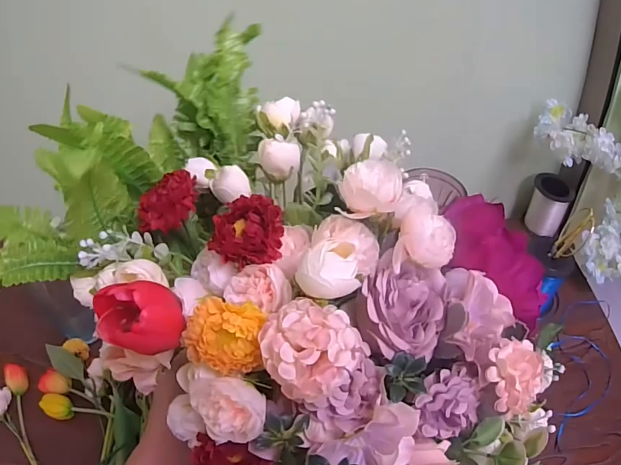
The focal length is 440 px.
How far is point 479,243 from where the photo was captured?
0.834ft

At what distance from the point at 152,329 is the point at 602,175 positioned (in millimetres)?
872

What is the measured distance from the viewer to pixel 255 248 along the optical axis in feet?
0.694

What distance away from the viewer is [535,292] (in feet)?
0.768

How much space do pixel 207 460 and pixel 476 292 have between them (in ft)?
0.522

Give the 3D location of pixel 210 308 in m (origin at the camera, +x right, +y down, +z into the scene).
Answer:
(-0.045, 0.036, 0.199)

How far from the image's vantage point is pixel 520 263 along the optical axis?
0.240m

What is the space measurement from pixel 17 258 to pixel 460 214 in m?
0.292

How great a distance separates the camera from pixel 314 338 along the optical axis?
176 millimetres

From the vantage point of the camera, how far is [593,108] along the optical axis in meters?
0.641

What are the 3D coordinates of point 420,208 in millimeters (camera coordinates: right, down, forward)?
(58, -12, 229)

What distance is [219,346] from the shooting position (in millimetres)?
196

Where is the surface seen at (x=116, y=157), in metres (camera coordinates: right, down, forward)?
(-0.110, -0.042, 0.232)

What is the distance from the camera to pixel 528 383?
0.631 ft

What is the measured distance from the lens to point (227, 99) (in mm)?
314

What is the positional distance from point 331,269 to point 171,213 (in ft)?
0.327
